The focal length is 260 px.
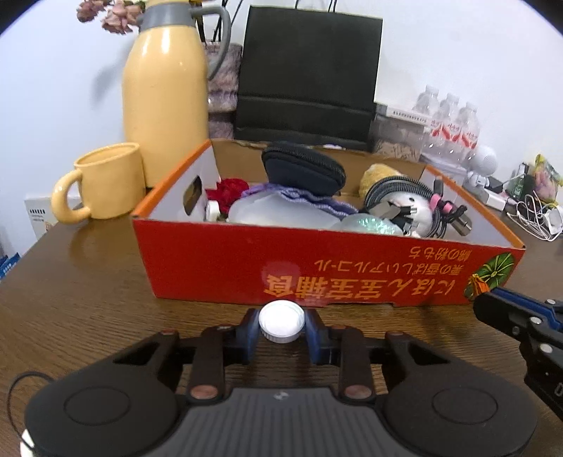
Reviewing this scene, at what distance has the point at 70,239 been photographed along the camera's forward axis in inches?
9.25

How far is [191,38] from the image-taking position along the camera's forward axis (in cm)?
26.0

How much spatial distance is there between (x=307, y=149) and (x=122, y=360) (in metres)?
0.185

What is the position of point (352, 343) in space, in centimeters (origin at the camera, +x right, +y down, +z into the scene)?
(2.6, 3.3, 8.9)

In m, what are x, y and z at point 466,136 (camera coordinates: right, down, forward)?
(0.440, -0.280, 0.463)

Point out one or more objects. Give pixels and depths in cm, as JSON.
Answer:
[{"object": "black paper bag", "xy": [306, 77], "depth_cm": 39.3}, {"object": "wooden table", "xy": [88, 299], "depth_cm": 17.2}, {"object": "yellow thermos jug", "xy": [165, 91], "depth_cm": 27.6}, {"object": "white bottle cap", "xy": [282, 321], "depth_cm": 14.0}, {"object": "black zip pouch", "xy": [303, 169], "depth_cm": 19.7}, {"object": "red cardboard box", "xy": [317, 267], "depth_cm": 16.3}]

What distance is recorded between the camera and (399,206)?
0.733 feet

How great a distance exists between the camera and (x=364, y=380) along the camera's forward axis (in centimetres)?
6.5

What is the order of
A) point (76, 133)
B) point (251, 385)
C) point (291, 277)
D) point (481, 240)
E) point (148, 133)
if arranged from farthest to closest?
point (76, 133) → point (148, 133) → point (481, 240) → point (291, 277) → point (251, 385)

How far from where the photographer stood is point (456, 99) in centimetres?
43.0

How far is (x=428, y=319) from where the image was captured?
0.186m

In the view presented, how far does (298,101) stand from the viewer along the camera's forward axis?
421 mm

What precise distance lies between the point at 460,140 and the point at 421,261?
526 mm

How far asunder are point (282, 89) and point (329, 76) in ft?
0.298

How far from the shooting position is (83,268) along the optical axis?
201 millimetres

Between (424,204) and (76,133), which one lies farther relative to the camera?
(76,133)

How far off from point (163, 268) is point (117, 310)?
5.8 cm

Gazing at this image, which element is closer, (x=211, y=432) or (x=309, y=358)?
(x=211, y=432)
